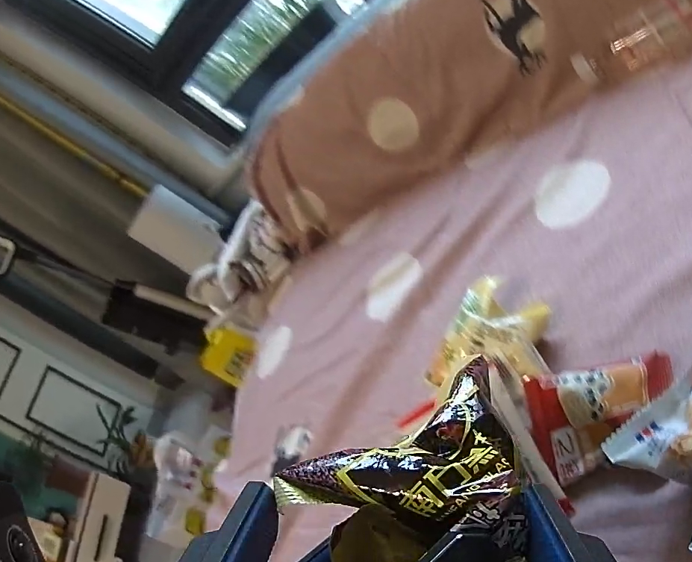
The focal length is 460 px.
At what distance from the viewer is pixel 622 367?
18.9 cm

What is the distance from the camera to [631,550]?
15.1cm

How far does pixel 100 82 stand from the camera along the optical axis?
113.5 cm

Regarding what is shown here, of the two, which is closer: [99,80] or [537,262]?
[537,262]

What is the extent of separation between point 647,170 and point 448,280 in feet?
0.616

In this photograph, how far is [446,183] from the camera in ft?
1.583

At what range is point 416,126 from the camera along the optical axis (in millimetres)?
542

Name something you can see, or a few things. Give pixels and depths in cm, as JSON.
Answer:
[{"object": "yellow bag", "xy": [491, 325], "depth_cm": 27.2}]

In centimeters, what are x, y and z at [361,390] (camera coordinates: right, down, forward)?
(1.3, 9.3, 38.5)

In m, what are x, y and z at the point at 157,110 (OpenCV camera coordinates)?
(-0.570, -0.532, 1.247)

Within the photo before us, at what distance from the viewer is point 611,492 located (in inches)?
7.01

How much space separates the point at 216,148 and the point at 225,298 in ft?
2.538

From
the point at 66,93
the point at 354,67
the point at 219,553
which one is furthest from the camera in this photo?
the point at 66,93

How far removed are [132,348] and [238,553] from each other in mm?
2571

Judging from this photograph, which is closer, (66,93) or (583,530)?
(583,530)

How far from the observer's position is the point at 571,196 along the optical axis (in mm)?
325

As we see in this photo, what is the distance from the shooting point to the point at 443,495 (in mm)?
95

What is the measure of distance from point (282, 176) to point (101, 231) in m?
0.999
